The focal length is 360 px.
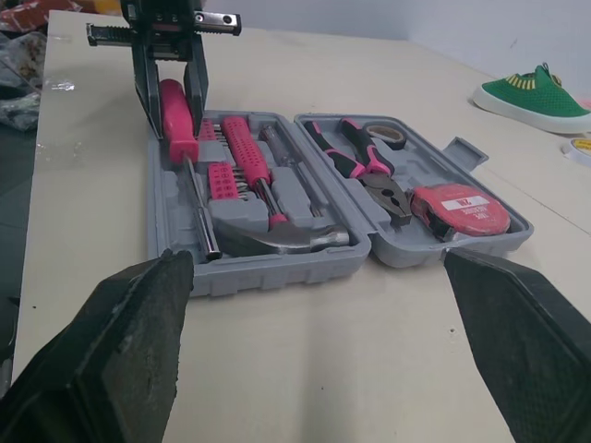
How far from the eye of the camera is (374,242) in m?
0.22

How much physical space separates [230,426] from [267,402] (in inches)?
0.66

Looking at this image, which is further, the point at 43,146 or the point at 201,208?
the point at 43,146

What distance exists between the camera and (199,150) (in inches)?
10.34

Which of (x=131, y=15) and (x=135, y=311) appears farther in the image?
(x=131, y=15)

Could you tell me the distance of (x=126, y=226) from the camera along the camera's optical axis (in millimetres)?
212

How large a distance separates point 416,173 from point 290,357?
204 millimetres

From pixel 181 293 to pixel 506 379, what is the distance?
7.6 centimetres

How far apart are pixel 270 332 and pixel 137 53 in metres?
0.22

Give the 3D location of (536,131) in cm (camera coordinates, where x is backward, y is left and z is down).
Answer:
(-50.5, -33.5, -12.2)

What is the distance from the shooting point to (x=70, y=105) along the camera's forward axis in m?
0.33

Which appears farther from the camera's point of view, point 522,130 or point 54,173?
point 522,130

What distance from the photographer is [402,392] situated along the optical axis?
15.8cm

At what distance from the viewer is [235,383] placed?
0.15 m

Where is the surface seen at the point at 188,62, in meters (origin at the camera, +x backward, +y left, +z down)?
(-0.265, 0.080, -0.115)

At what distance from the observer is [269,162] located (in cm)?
28.9

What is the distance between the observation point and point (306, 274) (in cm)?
19.2

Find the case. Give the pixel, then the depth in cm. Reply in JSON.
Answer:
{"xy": [269, 269], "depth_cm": 18.1}
